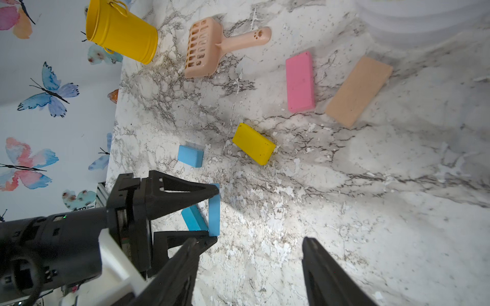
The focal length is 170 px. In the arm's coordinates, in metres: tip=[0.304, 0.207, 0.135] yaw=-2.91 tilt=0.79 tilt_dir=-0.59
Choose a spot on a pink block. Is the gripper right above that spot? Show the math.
Pink block: at (298, 64)
Where the gripper would land: (309, 206)
Offset right in the image ≈ -0.004 m
Offset up in the image ≈ 0.157 m
Image right, in the arm's axes = (cos(yaw), sin(yaw)) = (cos(-2.91), sin(-2.91)) = (-0.973, -0.230)
Image up, in the arm's axes = (-sin(yaw), cos(yaw)) = (0.230, -0.973)
Move = offset right · image right + offset up · image up = -0.004 · (-0.973, -0.230) + 0.157 · (0.230, -0.973) = (0.040, -0.152) m
New position = tip + move = (0.304, 0.207) + (0.040, -0.152) = (0.344, 0.055) m
Distance to move = √(0.040² + (-0.152)²) = 0.157 m
Lined up (within 0.02 m)? 0.157 ≥ 0.02, so no
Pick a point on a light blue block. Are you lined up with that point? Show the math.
Light blue block: at (191, 155)
Where the gripper would land: (309, 206)
Offset right in the image ≈ -0.204 m
Offset up in the image ≈ 0.063 m
Image right, in the arm's axes = (cos(yaw), sin(yaw)) = (cos(-2.91), sin(-2.91)) = (-0.973, -0.230)
Image up, in the arm's axes = (-sin(yaw), cos(yaw)) = (0.230, -0.973)
Move = offset right · image right + offset up · image up = -0.204 · (-0.973, -0.230) + 0.063 · (0.230, -0.973) = (0.213, -0.014) m
New position = tip + move = (0.304, 0.207) + (0.213, -0.014) = (0.517, 0.193) m
Distance to move = √(0.213² + (-0.014)²) = 0.213 m
Lined up (within 0.02 m)? 0.213 ≥ 0.02, so no
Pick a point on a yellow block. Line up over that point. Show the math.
Yellow block: at (250, 141)
Where the gripper would land: (309, 206)
Offset right in the image ≈ -0.073 m
Offset up in the image ≈ 0.076 m
Image right, in the arm's axes = (cos(yaw), sin(yaw)) = (cos(-2.91), sin(-2.91)) = (-0.973, -0.230)
Image up, in the arm's axes = (-sin(yaw), cos(yaw)) = (0.230, -0.973)
Move = offset right · image right + offset up · image up = -0.073 · (-0.973, -0.230) + 0.076 · (0.230, -0.973) = (0.089, -0.057) m
New position = tip + move = (0.304, 0.207) + (0.089, -0.057) = (0.393, 0.150) m
Distance to move = √(0.089² + (-0.057)²) = 0.106 m
Lined up to begin with (within 0.02 m)? 0.106 ≥ 0.02, so no
